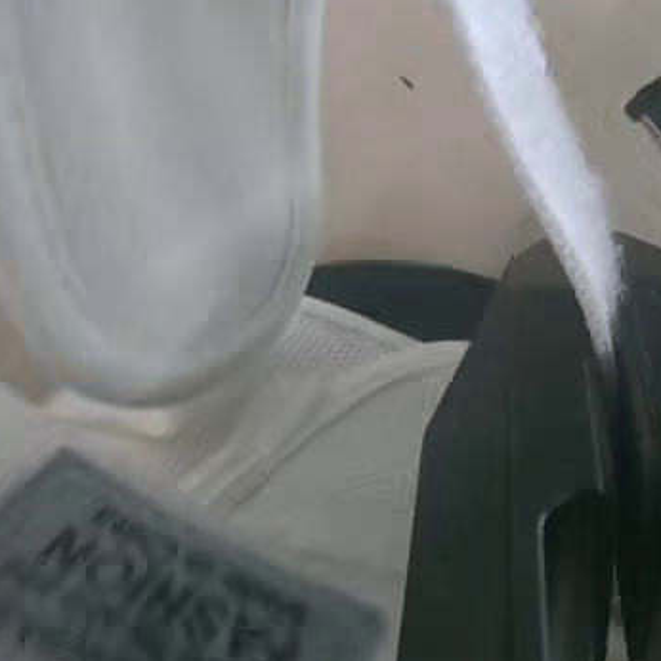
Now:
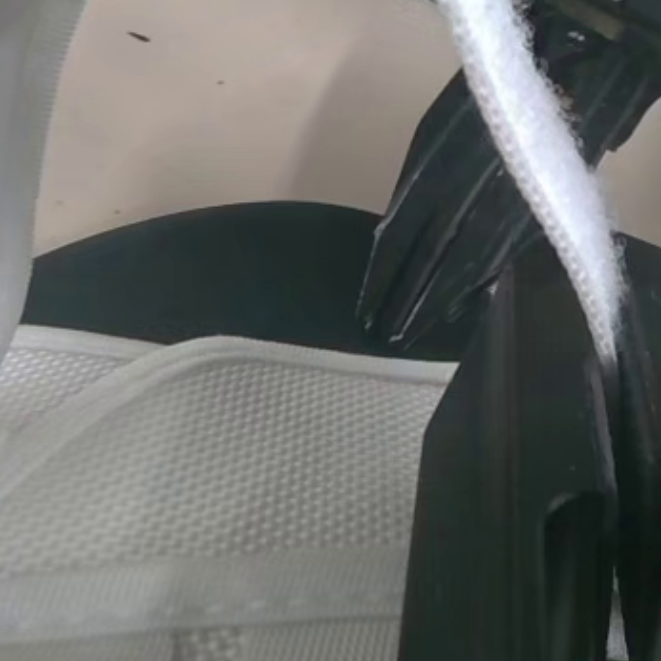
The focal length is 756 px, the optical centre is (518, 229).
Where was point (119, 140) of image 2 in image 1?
[371, 172]
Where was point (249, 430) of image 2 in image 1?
hidden
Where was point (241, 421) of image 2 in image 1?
hidden
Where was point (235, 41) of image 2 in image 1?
[474, 118]
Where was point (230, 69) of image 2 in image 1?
[465, 141]
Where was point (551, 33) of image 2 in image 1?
out of view
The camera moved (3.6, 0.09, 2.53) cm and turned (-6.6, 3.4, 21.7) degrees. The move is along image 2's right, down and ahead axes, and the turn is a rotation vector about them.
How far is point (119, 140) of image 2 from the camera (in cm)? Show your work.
Same point in image 1: (371, 172)
Lens distortion: small
With the camera's turn undone = (371, 172) rotated by (6.6, -3.4, -21.7) degrees = (295, 153)
Shift in x = 295 - 119 = 176 px
Pixels from centre = 295 - 518 = -223 px
Depth = (focal length * move right - pixels from centre * move ahead) / shift = (756 * 3.6 - (-223) * 2.53) / 176 = (2721.6 - (-564.19)) / 176 = 3285.79 / 176 = 18.7 cm
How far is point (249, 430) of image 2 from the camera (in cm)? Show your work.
Same point in image 1: hidden, so can't triangulate
Depth ≈ 12.5 cm
